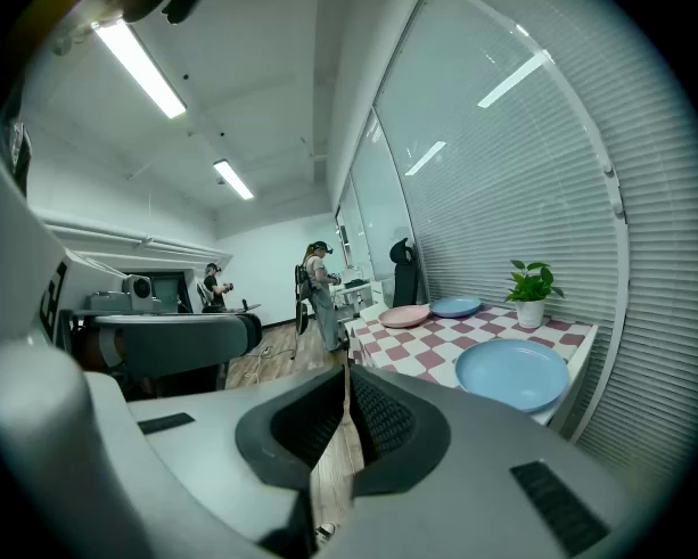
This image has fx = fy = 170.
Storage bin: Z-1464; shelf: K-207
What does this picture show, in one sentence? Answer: It shows a robot gripper's fisheye view of a bright room with a table set with plates and a plant, and people in headsets further back.
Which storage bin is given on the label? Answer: Z-1464
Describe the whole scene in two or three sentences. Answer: A wide-angle view from a gripper looks across a white room with long ceiling lights and windows covered by blinds. On the right, a table with a checkered cloth holds plates and a potted plant. In the background, two people wearing headsets are standing or working near other equipment.
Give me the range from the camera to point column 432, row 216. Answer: 3.2 ft.
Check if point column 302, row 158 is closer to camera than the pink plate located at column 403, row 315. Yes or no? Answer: No.
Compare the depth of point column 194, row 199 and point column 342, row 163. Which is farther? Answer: Point column 194, row 199.
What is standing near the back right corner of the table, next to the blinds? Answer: A green plant in a white pot
